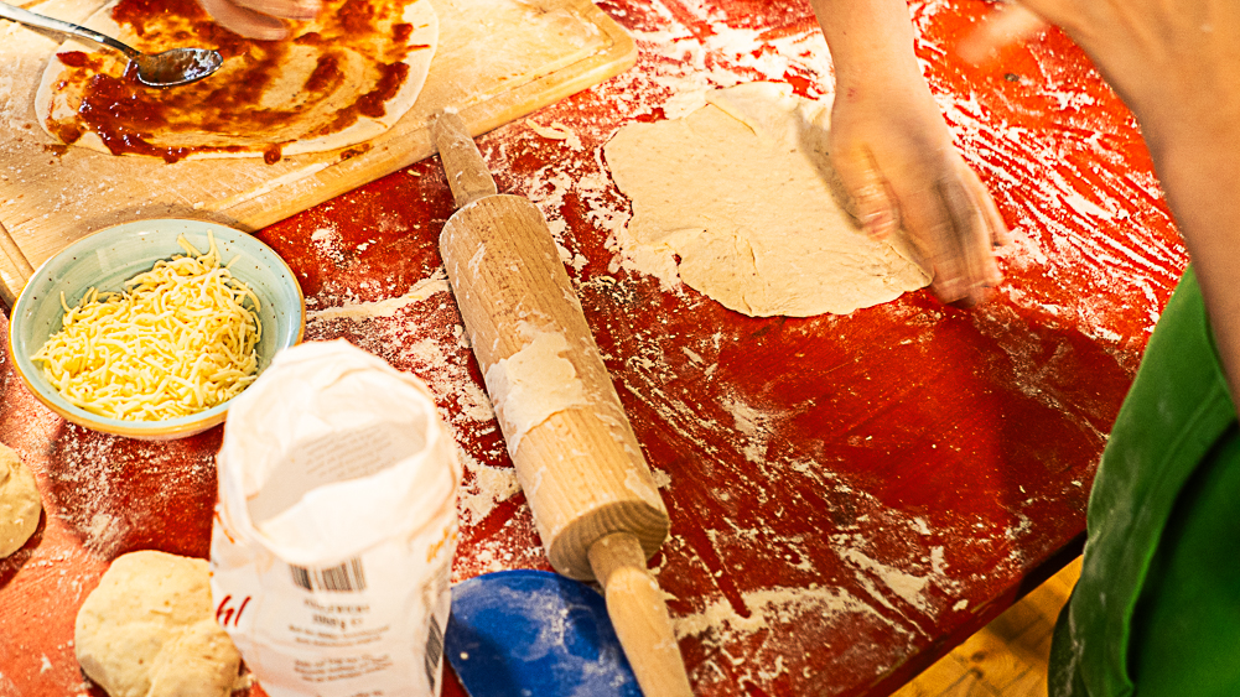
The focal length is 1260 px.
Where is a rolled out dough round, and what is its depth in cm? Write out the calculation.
Location: (281, 98)
Edge pixels: (35, 110), (427, 68)
Size in the image = √((427 - 35)² + (110 - 68)²) = 394 px
Physical size ≈ 27.5 cm
Distance = focal length × physical size / size in the image = 1260 × 27.5 / 394 = 87.9 cm
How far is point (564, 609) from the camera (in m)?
0.630
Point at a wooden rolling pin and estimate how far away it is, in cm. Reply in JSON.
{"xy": [559, 414], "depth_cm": 65.0}
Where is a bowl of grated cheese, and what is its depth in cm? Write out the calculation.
Location: (155, 324)
Edge pixels: (13, 358), (301, 295)
Size in the image = √((301 - 13)² + (358 - 295)²) = 295 px
Physical size ≈ 16.5 cm
Distance = focal length × physical size / size in the image = 1260 × 16.5 / 295 = 70.5 cm
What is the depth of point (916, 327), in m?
0.758
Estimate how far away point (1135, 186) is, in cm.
83.5
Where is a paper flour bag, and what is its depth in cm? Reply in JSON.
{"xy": [338, 540], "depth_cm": 49.7}
